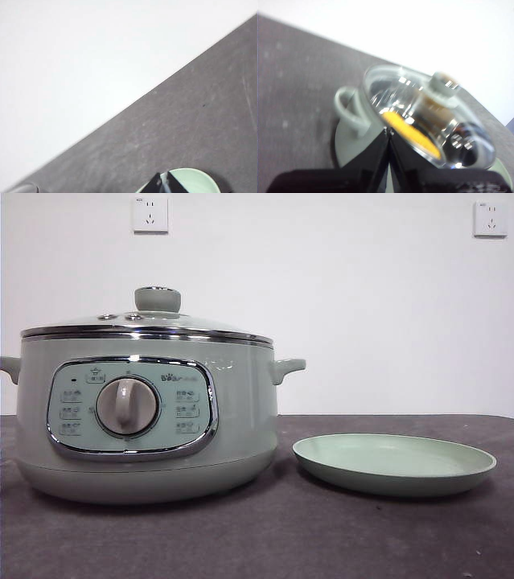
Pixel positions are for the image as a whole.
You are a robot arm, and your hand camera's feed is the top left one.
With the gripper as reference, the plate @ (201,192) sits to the right.
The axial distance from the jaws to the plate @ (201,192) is 18.6 centimeters.
